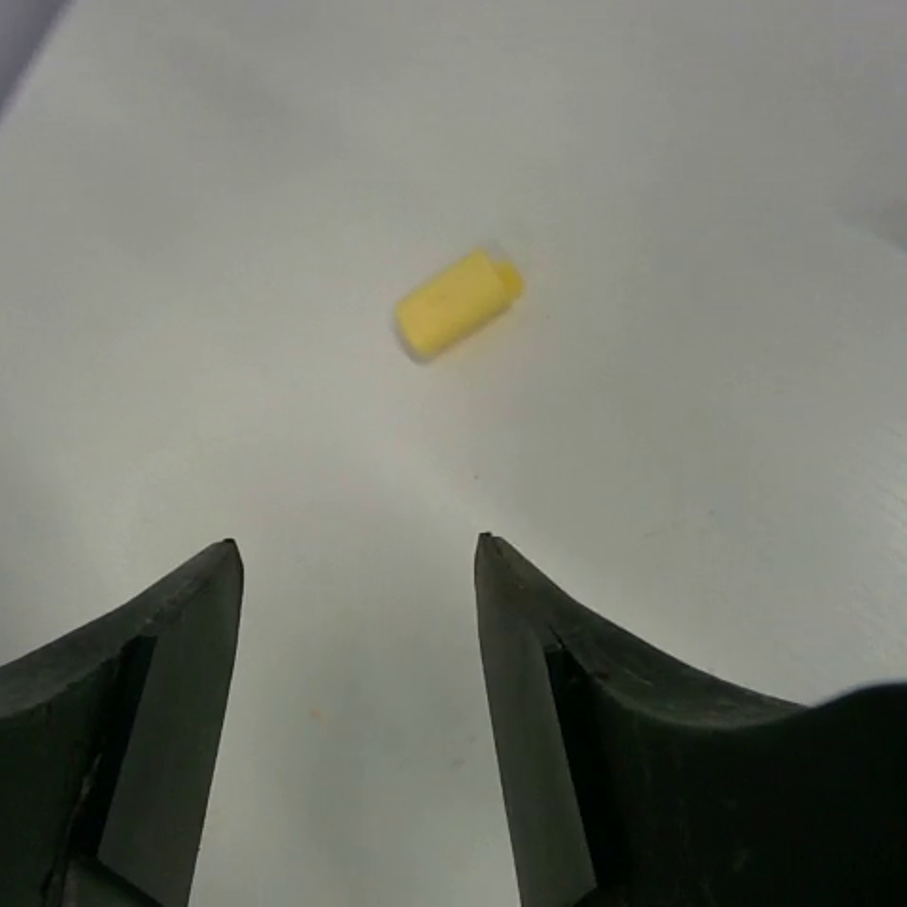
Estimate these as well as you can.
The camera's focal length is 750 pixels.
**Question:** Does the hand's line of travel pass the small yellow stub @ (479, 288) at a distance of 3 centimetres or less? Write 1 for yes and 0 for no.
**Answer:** 0

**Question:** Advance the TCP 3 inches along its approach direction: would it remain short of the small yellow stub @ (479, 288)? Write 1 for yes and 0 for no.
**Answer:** 1

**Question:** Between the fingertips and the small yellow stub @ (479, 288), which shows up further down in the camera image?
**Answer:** the fingertips

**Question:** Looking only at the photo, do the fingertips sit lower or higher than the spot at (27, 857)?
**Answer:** higher

